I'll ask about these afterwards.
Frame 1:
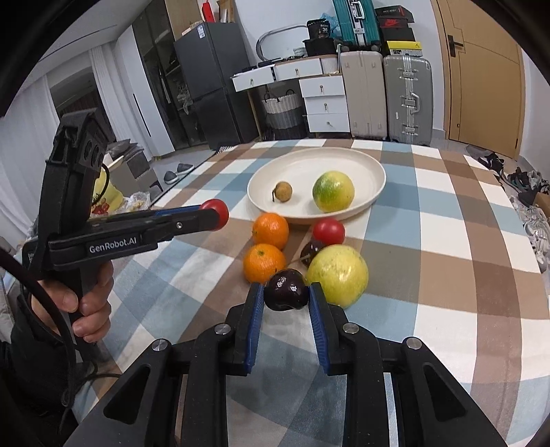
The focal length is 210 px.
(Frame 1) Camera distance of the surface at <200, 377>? roughly 4.9 centimeters
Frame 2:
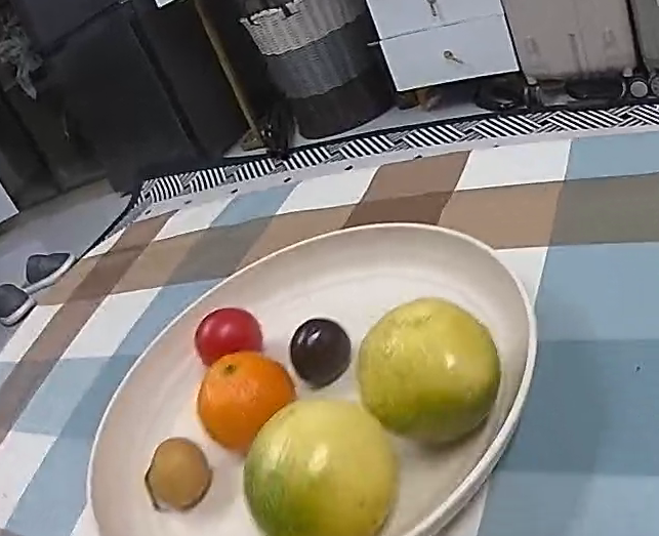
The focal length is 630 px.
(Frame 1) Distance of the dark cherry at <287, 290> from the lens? roughly 11.6 centimeters
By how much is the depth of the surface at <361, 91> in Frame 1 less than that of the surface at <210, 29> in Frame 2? 74.2 centimeters
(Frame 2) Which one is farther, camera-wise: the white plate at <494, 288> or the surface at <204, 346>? the surface at <204, 346>
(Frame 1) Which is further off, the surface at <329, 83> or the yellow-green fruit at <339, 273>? the surface at <329, 83>
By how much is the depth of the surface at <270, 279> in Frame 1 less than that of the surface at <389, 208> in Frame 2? 25.5 centimeters
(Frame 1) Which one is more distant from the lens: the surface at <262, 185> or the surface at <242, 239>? the surface at <262, 185>
